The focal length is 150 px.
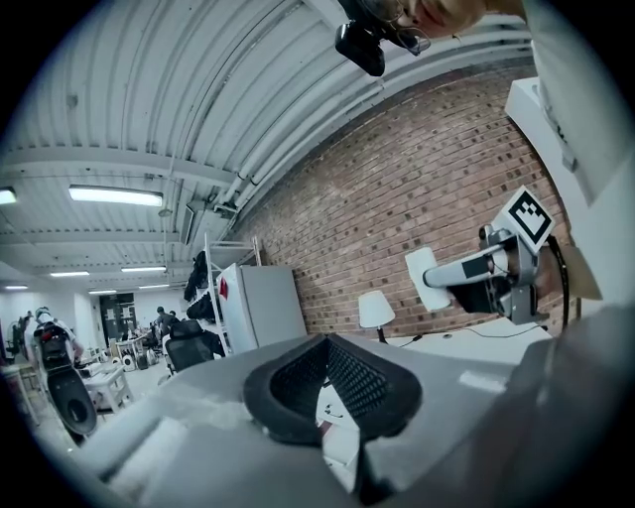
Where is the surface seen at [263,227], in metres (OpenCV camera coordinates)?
(-0.742, -0.370, 1.863)

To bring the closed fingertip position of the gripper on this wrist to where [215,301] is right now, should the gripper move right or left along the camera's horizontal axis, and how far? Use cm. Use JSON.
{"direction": "left", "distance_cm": 102.4}

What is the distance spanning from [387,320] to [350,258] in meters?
0.528

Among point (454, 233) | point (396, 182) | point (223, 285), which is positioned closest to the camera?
point (454, 233)

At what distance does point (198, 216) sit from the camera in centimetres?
206.4

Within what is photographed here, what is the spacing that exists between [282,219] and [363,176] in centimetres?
97.6

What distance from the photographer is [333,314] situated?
121.0 centimetres

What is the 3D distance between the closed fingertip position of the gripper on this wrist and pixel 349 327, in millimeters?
1154

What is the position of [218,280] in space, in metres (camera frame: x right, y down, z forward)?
(-0.917, 0.219, 1.195)

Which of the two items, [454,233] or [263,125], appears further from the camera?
[263,125]

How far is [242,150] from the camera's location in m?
1.524

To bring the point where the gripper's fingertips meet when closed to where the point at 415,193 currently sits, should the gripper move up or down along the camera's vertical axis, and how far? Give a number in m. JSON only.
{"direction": "up", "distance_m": 0.456}

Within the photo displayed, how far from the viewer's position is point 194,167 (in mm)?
1293

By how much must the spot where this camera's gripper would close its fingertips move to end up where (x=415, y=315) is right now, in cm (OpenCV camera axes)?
(59.9, 32.5, 72.3)

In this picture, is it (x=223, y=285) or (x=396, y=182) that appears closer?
(x=396, y=182)

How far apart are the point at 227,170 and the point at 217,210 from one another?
634 millimetres

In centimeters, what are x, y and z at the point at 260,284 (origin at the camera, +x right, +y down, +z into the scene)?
(-46.6, 22.0, 110.8)

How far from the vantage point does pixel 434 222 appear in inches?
30.49

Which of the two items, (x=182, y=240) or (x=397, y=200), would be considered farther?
(x=182, y=240)

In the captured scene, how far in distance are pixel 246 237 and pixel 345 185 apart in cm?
169.2

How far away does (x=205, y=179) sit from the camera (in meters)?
1.410

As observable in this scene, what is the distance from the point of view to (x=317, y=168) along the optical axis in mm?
1335

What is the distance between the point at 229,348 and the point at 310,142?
7.300 ft

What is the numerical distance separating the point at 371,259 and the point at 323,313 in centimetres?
63.1

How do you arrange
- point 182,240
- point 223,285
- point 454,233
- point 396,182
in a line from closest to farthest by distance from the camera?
point 454,233 → point 396,182 → point 223,285 → point 182,240

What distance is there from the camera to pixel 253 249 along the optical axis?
1.846 metres

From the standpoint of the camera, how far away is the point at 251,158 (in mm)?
1295
